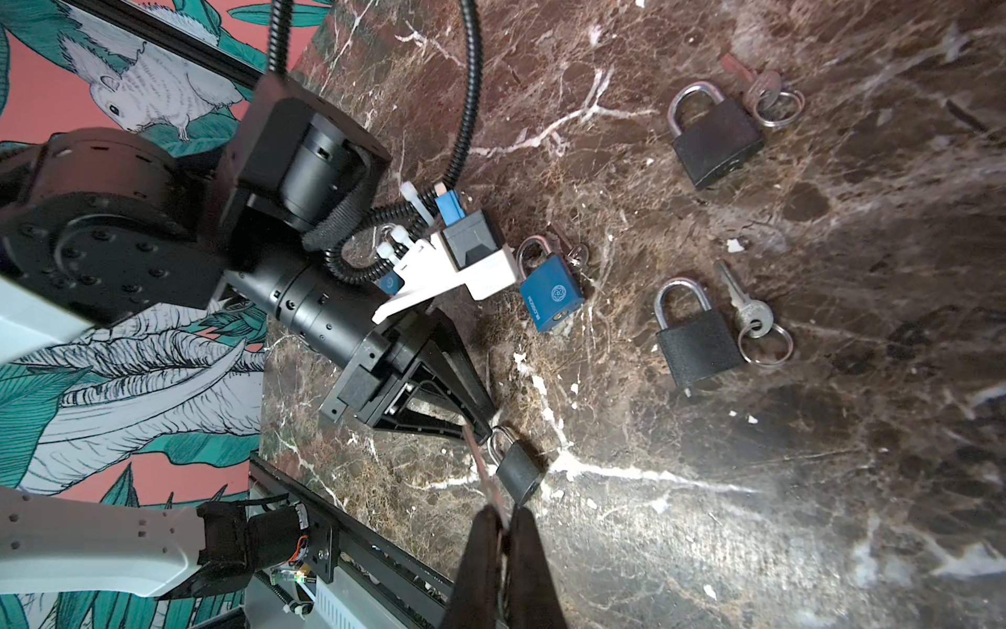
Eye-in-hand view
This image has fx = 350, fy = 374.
Input: Versus the key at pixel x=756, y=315, is the small dark padlock at pixel x=518, y=473 further right or further left in the image?
Output: Left.
Input: From the camera's view, to reach the key, which way must the blue padlock at pixel x=553, y=297 travel horizontally?
Output: Right.
Input: Is the blue padlock at pixel x=553, y=297 more than 5.7 centimetres wide from edge to edge? True or false?
Output: False.
Input: If the robot picked up the small dark padlock at pixel x=518, y=473 and set it down at the key, would the object move farther from the camera or closer to the camera?
Output: Closer.
